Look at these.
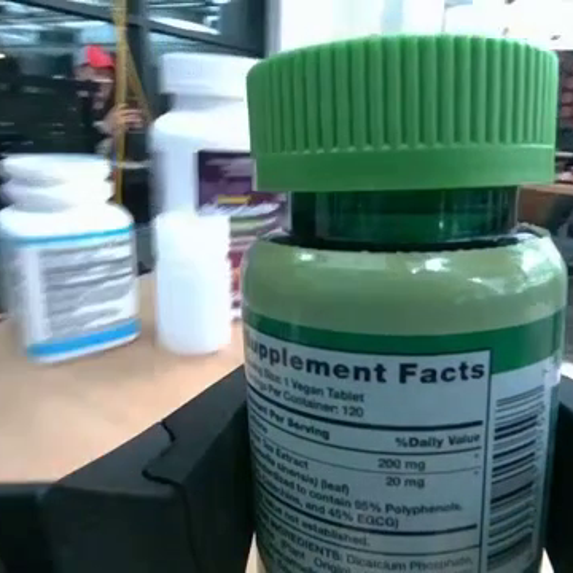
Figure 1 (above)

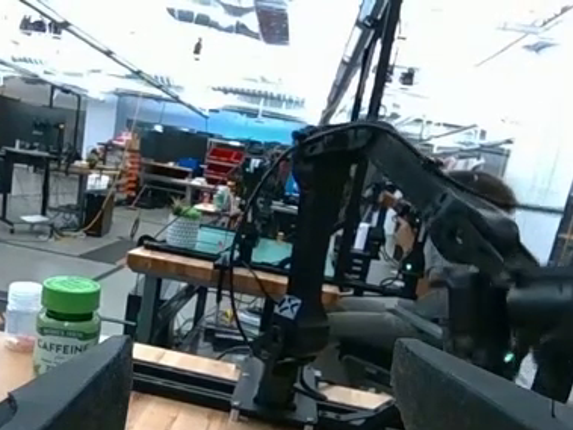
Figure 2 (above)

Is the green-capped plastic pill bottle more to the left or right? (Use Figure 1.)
Right.
